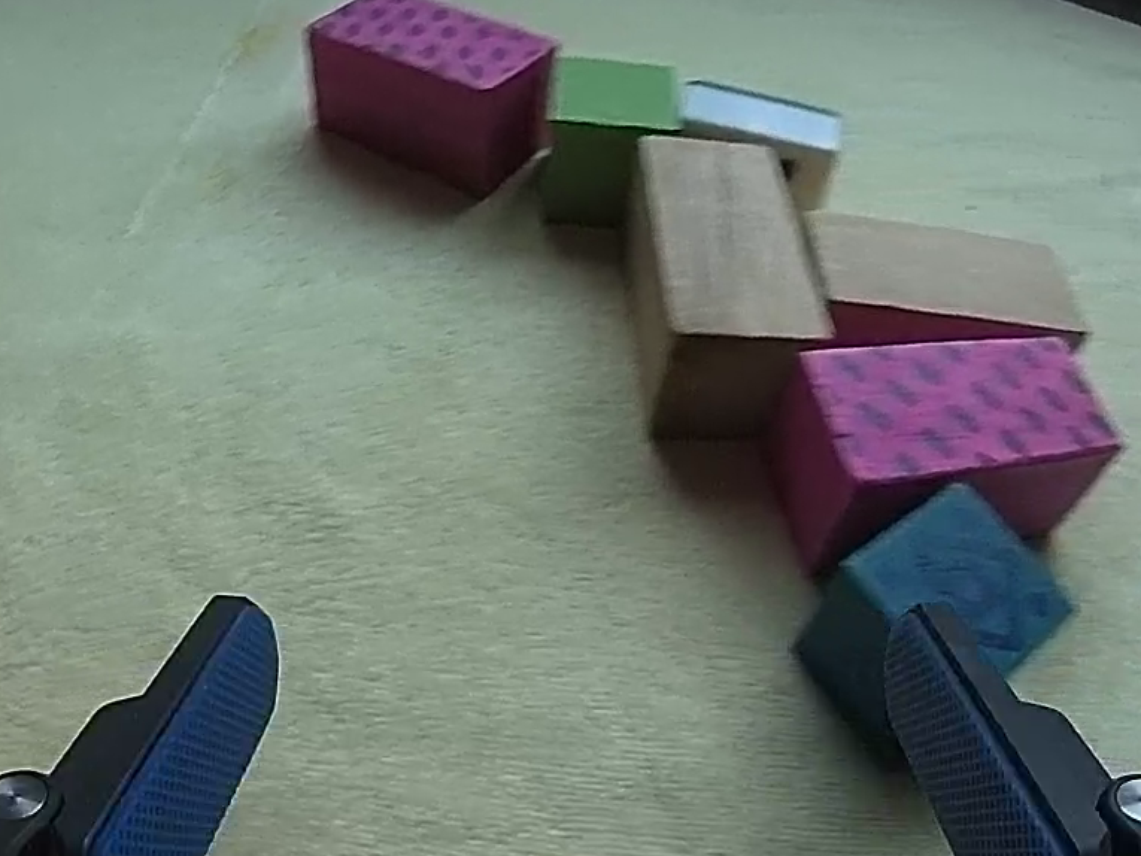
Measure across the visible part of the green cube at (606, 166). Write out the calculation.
True size ≈ 4.0 cm
Opposite edges: (598, 225), (622, 61)
Size in pixels = √((622 − 598)² + (225 − 61)²) = 166 px
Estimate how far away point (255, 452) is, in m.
0.162
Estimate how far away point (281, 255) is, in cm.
19.9
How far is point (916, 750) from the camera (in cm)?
10.0
